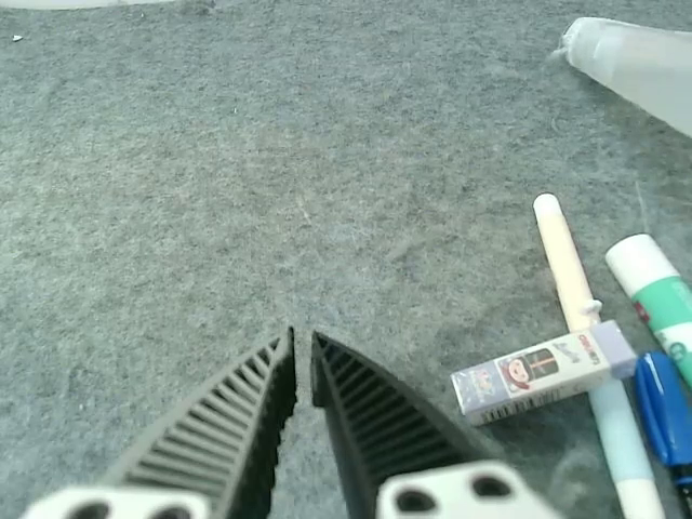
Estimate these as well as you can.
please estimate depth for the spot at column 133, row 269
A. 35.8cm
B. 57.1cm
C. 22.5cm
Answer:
C. 22.5cm
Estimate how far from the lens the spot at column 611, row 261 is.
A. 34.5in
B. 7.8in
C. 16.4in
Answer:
B. 7.8in
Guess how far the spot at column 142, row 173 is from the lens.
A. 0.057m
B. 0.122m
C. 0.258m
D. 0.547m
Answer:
C. 0.258m
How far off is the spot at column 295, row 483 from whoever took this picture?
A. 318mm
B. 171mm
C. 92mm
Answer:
B. 171mm
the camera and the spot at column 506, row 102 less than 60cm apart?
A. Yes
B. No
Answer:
A. Yes
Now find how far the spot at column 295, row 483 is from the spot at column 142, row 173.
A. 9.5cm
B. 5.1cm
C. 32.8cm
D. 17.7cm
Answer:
D. 17.7cm
